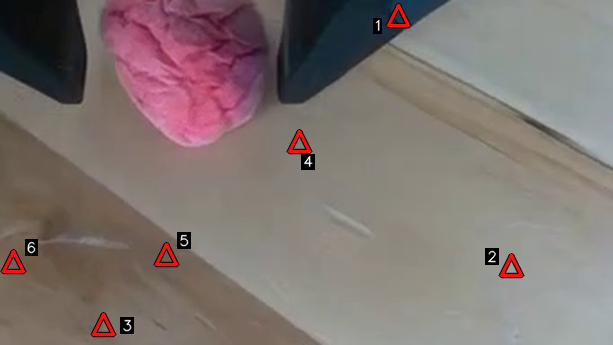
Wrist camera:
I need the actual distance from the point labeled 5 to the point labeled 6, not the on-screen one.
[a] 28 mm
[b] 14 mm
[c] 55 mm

a

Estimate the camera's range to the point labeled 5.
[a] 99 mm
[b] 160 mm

a

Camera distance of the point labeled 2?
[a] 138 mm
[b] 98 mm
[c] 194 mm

b

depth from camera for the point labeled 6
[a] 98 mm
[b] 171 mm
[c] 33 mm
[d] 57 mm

a

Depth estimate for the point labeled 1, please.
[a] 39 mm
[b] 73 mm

b

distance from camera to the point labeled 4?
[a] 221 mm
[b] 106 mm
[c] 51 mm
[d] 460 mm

b

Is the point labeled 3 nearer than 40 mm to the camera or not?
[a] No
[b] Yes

a

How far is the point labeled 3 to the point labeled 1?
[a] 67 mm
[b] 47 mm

a

